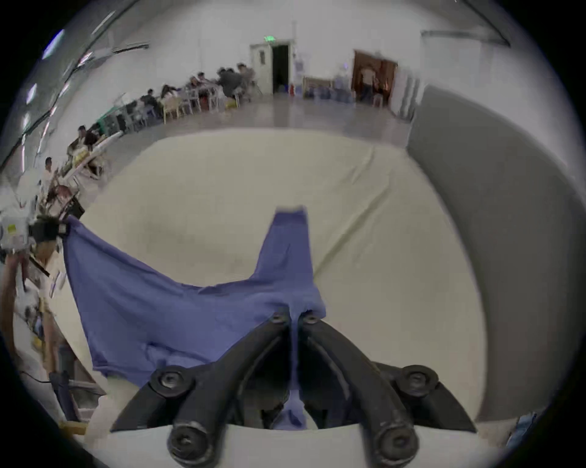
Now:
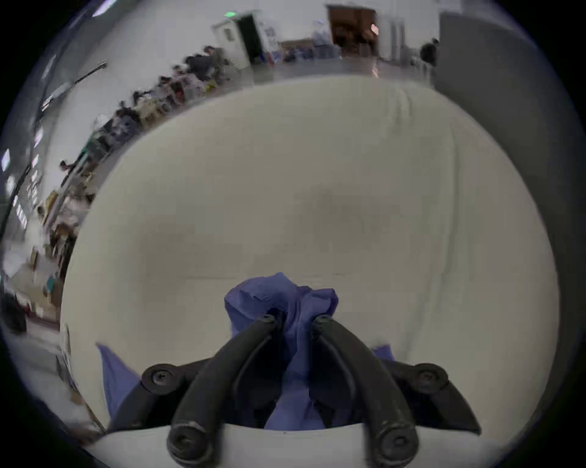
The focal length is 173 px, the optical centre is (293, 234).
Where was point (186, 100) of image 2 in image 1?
[208, 110]
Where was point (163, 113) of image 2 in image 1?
[183, 113]
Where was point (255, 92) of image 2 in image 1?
[268, 134]
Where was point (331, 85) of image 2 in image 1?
[320, 142]
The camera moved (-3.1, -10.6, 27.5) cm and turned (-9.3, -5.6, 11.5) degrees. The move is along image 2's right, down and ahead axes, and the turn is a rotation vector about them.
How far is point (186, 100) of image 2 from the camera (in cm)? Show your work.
In image 1: (208, 110)
Lens distortion: too large to triangulate
Depth by eye: about 310.8 cm
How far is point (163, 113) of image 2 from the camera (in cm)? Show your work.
In image 1: (183, 113)
Lens distortion: too large to triangulate
Depth by eye: about 307.7 cm
